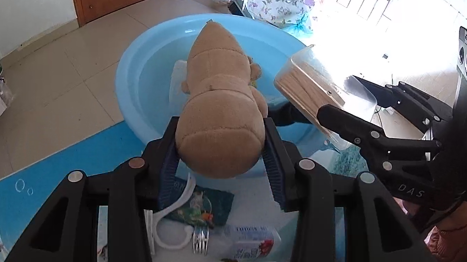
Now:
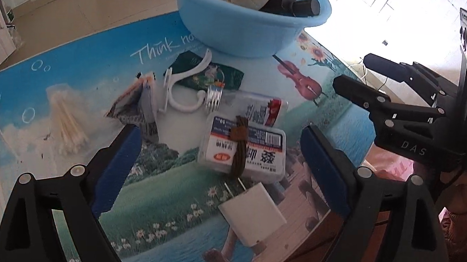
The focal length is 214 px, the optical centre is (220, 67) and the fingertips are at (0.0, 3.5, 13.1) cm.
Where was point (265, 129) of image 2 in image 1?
out of view
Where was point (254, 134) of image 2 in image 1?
out of view
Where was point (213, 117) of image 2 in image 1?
out of view
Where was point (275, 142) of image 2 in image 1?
out of view
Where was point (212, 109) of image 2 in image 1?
[200, 252]
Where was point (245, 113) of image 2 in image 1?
[235, 255]
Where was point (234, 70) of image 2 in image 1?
[222, 194]
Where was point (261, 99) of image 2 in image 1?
[251, 241]
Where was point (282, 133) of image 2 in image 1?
out of view
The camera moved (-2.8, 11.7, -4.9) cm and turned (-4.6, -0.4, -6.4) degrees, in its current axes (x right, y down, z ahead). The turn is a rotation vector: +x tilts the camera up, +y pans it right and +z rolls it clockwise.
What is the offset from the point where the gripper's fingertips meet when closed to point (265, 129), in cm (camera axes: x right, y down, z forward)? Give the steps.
Same point in image 1: out of view, so can't triangulate
Depth: about 19.0 cm
Right of the camera: about 4.2 cm
Down from the camera: about 5.8 cm
Offset = (right, down, depth) - fingertips = (4.2, 5.8, 19.0) - (0.0, 3.5, 13.1) = (4.2, 2.3, 5.9) cm
Between the fingers? no
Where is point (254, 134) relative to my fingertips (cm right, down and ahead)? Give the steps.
Same point in image 1: out of view, so can't triangulate
Depth: about 18.3 cm
Right of the camera: about 3.1 cm
Down from the camera: about 5.9 cm
Offset = (right, down, depth) - fingertips = (3.1, 5.9, 18.3) - (0.0, 3.5, 13.1) = (3.1, 2.4, 5.2) cm
Between the fingers? no
